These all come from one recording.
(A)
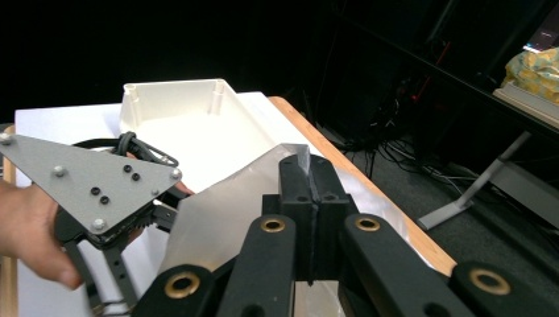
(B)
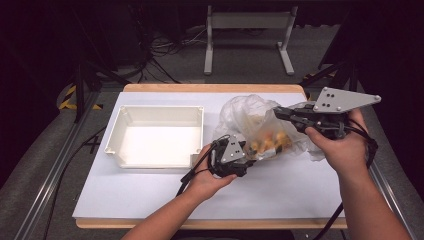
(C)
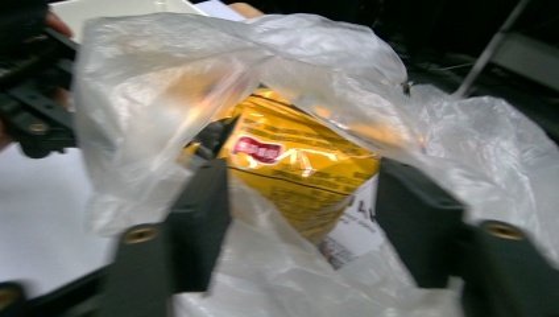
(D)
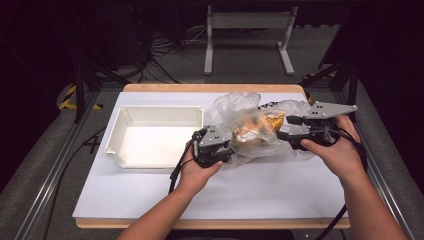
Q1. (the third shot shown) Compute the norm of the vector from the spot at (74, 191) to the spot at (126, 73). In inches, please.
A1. It comes to 9.9 inches.

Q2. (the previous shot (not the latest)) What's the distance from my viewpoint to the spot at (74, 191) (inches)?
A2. The spot at (74, 191) sits about 12.3 inches away.

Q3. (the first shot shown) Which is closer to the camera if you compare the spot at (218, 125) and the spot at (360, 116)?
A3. It looks like the spot at (218, 125) is nearer.

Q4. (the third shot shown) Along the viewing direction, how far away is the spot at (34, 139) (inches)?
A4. About 6.2 inches.

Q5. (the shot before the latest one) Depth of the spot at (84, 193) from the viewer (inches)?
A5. About 12.3 inches.

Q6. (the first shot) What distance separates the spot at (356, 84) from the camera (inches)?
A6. The spot at (356, 84) sits about 70.1 inches away.

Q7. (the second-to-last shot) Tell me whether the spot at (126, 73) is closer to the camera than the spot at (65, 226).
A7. Yes

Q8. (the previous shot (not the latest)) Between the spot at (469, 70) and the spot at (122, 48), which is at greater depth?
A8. The spot at (469, 70) is deeper.

